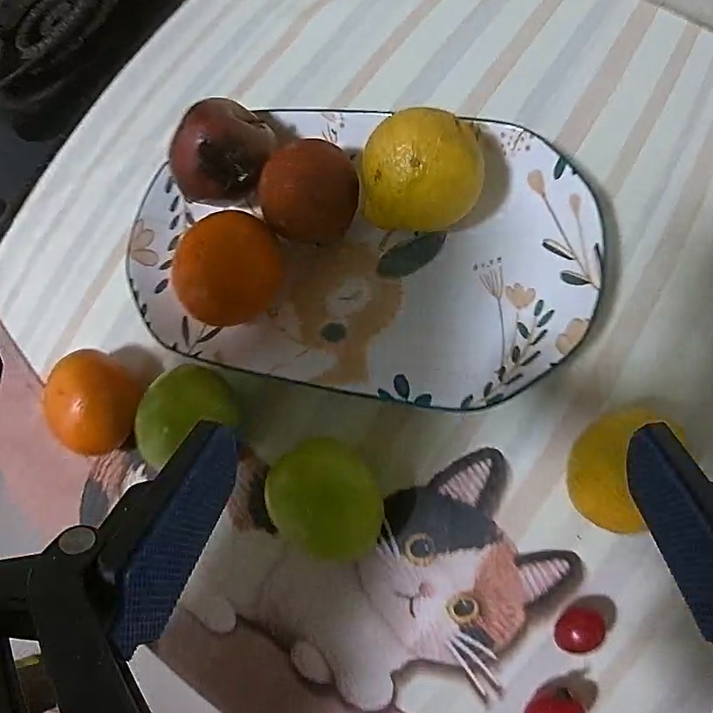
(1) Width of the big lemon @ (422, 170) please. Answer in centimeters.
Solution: around 6.2 cm
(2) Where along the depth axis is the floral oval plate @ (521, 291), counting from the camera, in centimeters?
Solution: around 27.7 cm
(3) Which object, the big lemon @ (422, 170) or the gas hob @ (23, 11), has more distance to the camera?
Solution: the gas hob
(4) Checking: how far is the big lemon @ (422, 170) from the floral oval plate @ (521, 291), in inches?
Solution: around 3.2 in
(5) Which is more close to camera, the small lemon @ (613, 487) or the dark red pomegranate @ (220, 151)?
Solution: the small lemon
